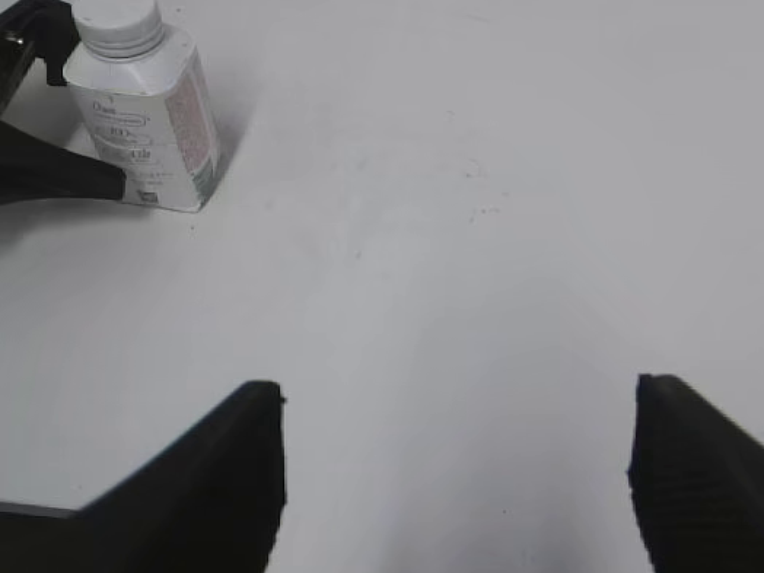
Query: I need to line up with the bottle. How far sideways? Measure in mm. A rough figure will do.
Result: left: 164 millimetres
Query: Along the gripper's forward direction, how far do the fingertips have left to the bottle? Measure in mm. A rough figure will do.
Result: 291 millimetres
